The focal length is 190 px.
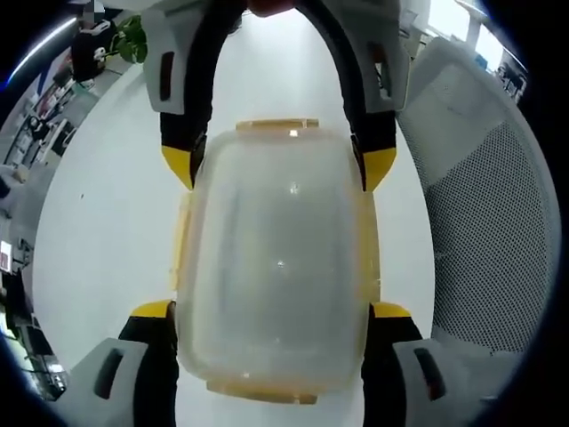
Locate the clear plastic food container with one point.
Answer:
(276, 267)

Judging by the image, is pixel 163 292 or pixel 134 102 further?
pixel 134 102

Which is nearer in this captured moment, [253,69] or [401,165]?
[401,165]

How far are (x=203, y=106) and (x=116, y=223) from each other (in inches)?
8.99

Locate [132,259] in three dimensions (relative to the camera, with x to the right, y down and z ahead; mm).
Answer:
(-179, 54, 174)

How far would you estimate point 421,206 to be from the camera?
16.4cm

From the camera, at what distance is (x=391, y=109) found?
72 mm

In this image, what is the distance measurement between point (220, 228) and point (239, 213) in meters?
0.021

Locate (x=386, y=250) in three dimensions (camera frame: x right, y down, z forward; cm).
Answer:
(10.1, 3.3, 15.3)

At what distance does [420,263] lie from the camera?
143mm

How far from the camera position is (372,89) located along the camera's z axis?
0.065 m

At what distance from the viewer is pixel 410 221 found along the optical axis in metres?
0.160

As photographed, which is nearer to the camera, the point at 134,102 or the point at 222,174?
the point at 222,174

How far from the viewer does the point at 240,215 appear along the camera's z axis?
15.8 centimetres

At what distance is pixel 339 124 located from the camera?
213mm

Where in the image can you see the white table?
(98, 231)

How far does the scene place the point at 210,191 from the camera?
0.166 meters

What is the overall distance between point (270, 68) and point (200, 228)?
323mm

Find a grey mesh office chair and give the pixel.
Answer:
[480,222]

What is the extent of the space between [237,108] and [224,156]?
119mm
